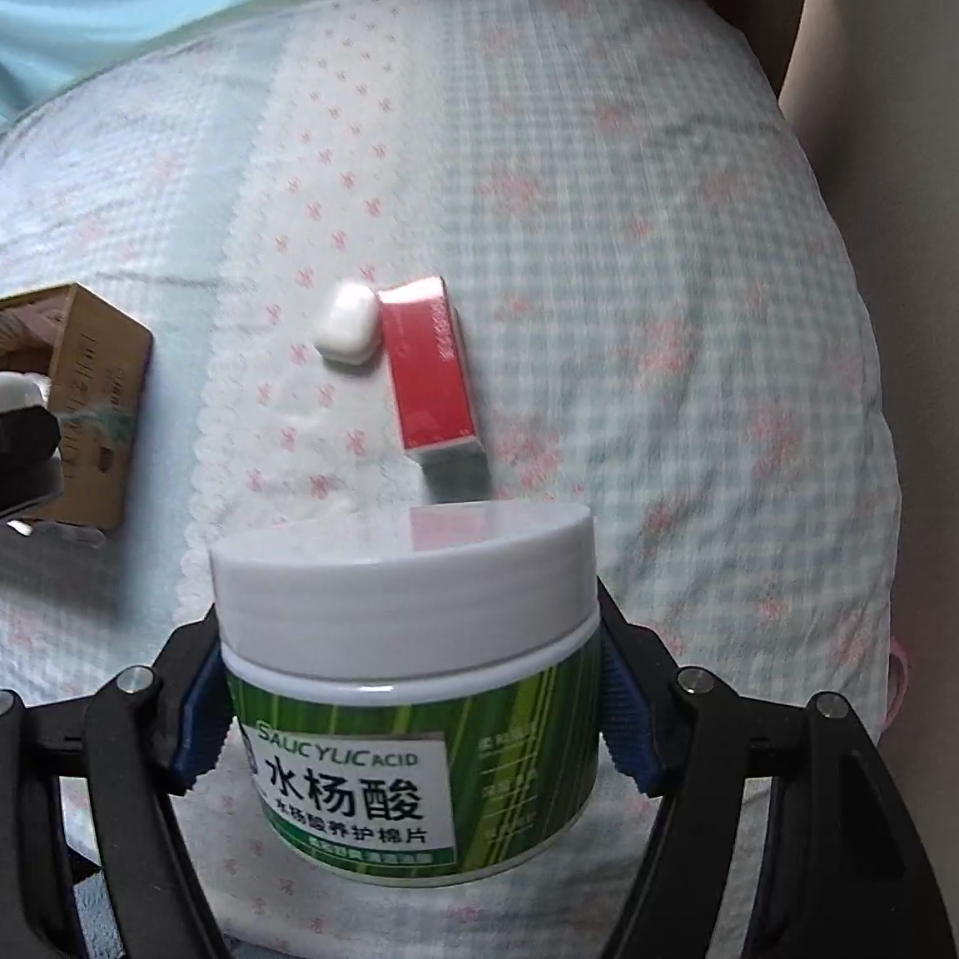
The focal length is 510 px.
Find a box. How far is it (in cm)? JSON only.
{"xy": [421, 333], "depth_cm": 29.2}
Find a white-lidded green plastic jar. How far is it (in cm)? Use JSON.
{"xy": [412, 660], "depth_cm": 5.8}
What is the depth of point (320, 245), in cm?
36.2
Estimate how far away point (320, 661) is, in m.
0.060
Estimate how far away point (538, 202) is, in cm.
33.3
